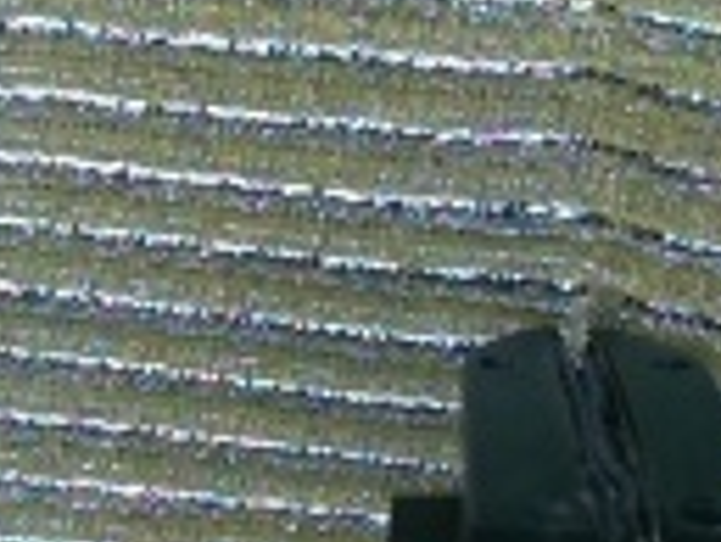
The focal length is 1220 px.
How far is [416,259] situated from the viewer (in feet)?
0.37

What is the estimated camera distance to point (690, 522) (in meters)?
0.07

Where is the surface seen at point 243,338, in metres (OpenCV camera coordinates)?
(-0.011, 0.006, 0.114)

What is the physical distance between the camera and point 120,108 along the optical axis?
0.11m

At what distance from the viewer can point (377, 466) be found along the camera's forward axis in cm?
11.4

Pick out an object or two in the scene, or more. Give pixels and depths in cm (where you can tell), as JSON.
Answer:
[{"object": "gold scrubber", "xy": [600, 164]}, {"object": "gold-and-silver striped scouring cloth", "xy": [600, 287], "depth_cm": 11.0}]

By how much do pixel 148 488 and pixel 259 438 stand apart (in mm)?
12

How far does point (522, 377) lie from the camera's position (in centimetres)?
9.7

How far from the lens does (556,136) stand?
0.355ft

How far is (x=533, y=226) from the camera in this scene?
11.0 cm

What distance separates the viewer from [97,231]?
0.372 ft

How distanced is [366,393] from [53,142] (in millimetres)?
36

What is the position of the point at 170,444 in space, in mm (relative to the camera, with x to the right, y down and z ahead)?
(-18, 17, 116)
